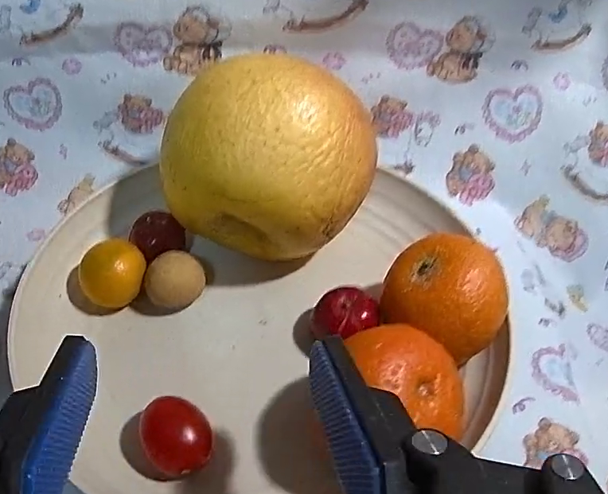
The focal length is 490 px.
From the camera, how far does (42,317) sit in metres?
0.174

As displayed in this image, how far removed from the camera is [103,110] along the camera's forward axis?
0.236m

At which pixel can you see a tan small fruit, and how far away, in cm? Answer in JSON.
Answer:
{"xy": [174, 278], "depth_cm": 18.7}

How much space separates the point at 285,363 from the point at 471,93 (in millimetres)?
169

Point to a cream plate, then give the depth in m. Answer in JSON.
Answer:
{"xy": [252, 344], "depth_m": 0.191}

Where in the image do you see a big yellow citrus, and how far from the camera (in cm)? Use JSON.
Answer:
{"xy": [268, 153], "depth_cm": 16.8}

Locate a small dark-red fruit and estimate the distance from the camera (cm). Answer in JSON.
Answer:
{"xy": [344, 310], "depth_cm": 18.1}

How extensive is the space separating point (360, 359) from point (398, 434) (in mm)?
56

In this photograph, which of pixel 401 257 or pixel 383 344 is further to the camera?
pixel 401 257

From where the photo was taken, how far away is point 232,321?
198 mm

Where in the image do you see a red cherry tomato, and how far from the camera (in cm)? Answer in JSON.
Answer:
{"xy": [177, 436], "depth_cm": 14.2}

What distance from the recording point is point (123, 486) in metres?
0.134

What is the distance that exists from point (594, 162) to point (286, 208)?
0.640 ft

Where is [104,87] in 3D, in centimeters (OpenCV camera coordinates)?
(-10.1, -8.2, 22.7)

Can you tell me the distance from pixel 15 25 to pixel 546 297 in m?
0.300

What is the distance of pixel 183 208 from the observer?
7.64 inches

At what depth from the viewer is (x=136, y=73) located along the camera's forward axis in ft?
0.731

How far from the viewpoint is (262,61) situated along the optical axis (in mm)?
177

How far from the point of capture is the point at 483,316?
0.535ft

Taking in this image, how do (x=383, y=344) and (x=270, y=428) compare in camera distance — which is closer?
(x=383, y=344)

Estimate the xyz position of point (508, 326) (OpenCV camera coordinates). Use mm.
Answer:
(80, 31, 176)

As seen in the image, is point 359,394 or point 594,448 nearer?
point 359,394
